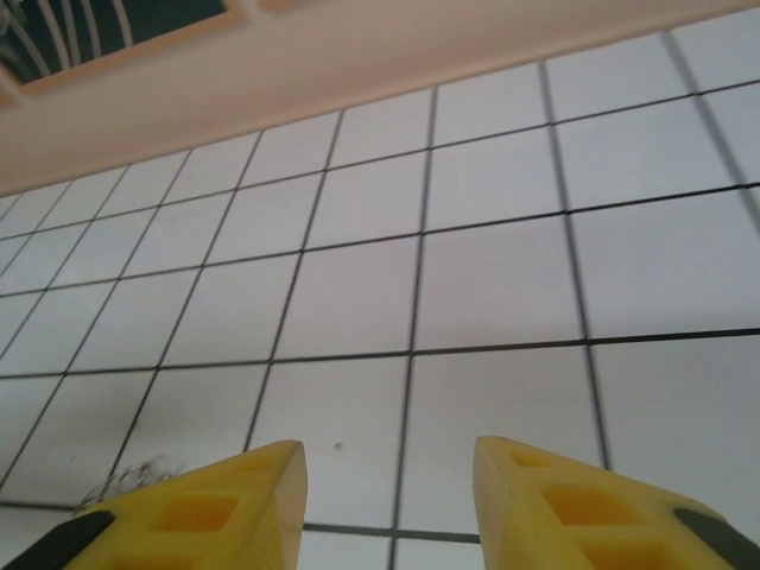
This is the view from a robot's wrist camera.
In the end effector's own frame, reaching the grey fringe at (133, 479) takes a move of one hundred sixty-one millimetres left, one hundred seventy millimetres down and one hundred forty-five millimetres forward.
